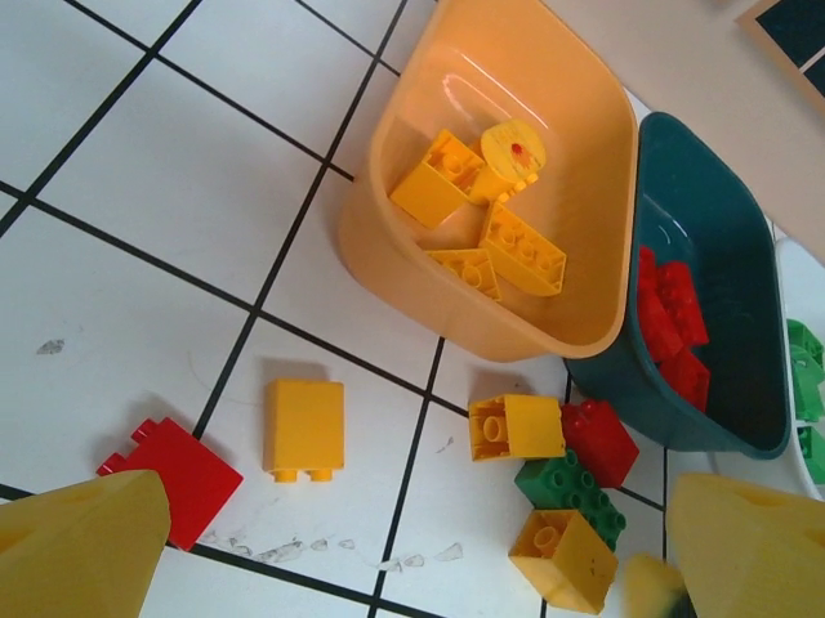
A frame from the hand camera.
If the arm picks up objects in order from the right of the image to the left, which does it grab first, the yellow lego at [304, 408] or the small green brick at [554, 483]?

The small green brick

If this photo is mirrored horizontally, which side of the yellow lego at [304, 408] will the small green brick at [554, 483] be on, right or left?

Left

